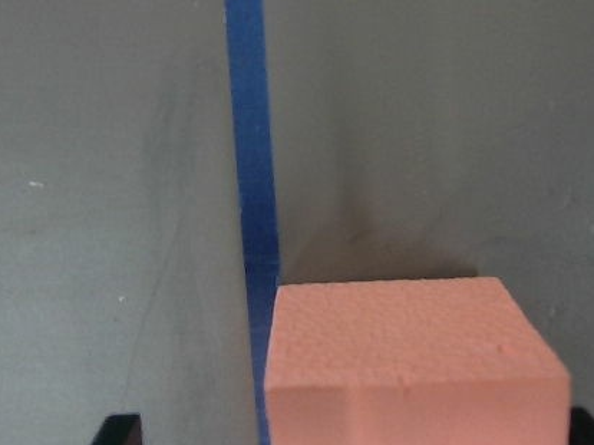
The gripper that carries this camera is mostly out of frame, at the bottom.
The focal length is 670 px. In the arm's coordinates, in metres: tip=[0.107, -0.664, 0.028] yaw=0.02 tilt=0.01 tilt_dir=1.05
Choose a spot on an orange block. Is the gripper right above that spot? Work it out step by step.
Orange block: at (411, 401)
Where the gripper would land: (340, 426)
Offset right in the image ≈ 0.011 m
Offset up in the image ≈ 0.019 m
Image right, in the arm's axes = (cos(yaw), sin(yaw)) = (cos(0.02), sin(0.02)) = (1.000, 0.020)
Image up, in the arm's axes = (-sin(yaw), cos(yaw)) = (-0.020, 1.000)
Move = offset right · image right + offset up · image up = 0.011 · (1.000, 0.020) + 0.019 · (-0.020, 1.000) = (0.011, 0.019) m
Target = tip + move = (0.107, -0.664) + (0.011, 0.019) = (0.118, -0.645) m
Distance to move = √(0.011² + 0.019²) = 0.022 m
Lined up (within 0.02 m)? 0.022 ≥ 0.02, so no
